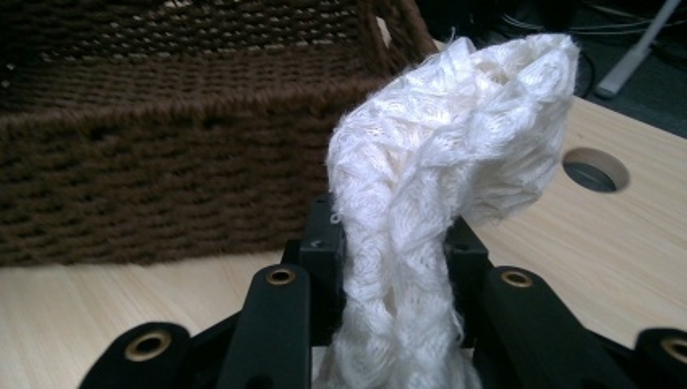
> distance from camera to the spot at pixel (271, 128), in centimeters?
Approximately 16.5cm
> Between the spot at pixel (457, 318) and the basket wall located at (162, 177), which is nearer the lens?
The spot at pixel (457, 318)
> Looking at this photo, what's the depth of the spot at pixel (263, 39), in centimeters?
Approximately 38.9cm
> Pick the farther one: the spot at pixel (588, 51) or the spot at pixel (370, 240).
The spot at pixel (588, 51)
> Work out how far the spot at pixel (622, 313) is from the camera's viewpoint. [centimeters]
Approximately 21.0cm
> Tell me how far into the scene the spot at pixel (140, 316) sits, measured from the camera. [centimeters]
Approximately 21.8cm
